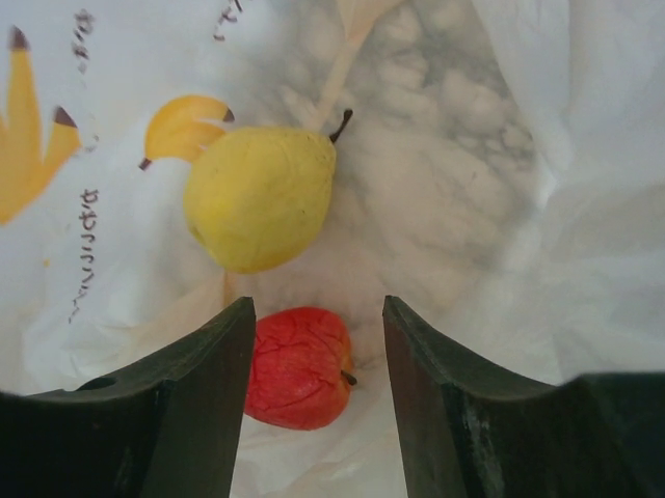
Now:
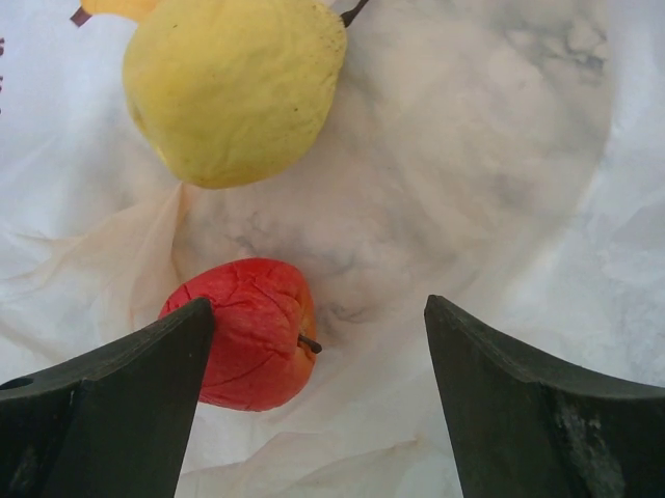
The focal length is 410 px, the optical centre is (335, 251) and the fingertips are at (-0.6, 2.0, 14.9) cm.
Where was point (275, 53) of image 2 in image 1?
[285, 178]
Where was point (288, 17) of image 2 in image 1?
[291, 152]
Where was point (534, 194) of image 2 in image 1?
[494, 254]
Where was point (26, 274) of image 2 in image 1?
[113, 355]
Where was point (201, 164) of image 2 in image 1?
[242, 259]
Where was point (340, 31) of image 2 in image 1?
[329, 148]
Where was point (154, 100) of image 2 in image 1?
[207, 221]
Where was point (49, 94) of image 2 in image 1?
[125, 220]
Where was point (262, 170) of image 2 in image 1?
[283, 257]
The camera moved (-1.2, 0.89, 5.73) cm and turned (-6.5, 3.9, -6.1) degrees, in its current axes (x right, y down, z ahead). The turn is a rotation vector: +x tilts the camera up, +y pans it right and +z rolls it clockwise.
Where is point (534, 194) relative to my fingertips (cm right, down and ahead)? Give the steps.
In image 1: (494, 254)
Lens distortion: small
Corrected for the turn = (494, 254) rotated by (6.5, -3.9, 6.1) degrees = (464, 223)
Parallax in x = 464 − 534 = -70 px
Pixels from centre = 464 − 335 = 129 px
Depth = (focal length × move right − pixels from centre × move ahead) ÷ parallax = (410 × (-1.2) − 129 × 5.73) ÷ (-70) = (-492 − 739.17) ÷ (-70) = -1231.17 ÷ (-70) = 17.6 cm
Right of the camera = (x − centre x) × depth ÷ focal length = (534 − 335) × 17.6 ÷ 410 = 8.5 cm
Down from the camera = (y − centre y) × depth ÷ focal length = (194 − 251) × 17.6 ÷ 410 = -2.4 cm
Offset = (right, down, depth) − fingertips = (8.5, -2.4, 17.6) − (-0.6, 2.0, 14.9) = (9.1, -4.4, 2.7) cm
Is that point where the fingertips would close? no
